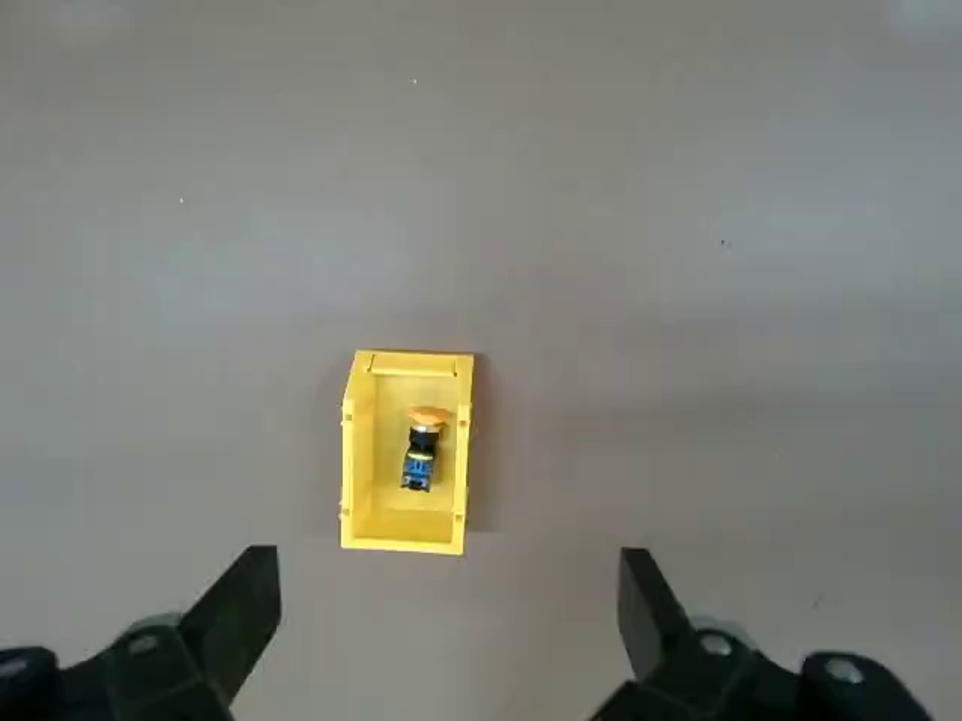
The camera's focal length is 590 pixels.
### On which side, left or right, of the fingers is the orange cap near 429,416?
Should be left.

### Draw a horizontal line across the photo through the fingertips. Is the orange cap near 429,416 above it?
Yes.

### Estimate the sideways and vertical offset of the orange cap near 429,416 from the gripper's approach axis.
It's 52 mm left and 49 mm down in the gripper's frame.

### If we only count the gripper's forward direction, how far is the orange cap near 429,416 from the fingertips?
414 mm along the approach axis.

